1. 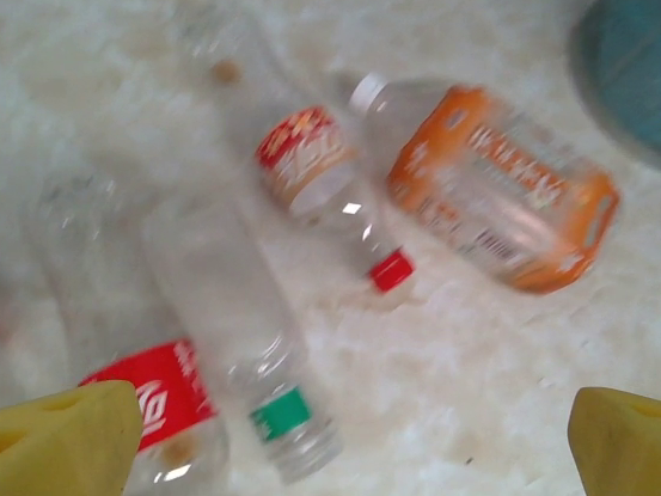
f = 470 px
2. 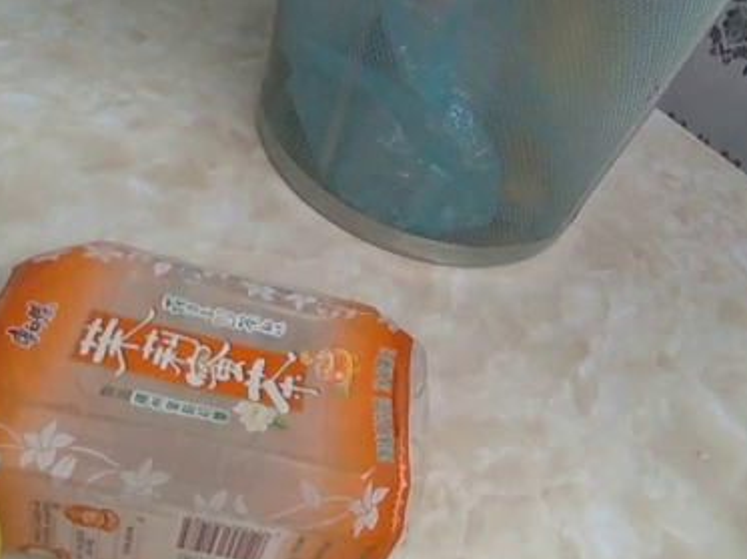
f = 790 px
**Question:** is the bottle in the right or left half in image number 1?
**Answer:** right

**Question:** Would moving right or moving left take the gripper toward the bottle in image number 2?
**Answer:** left

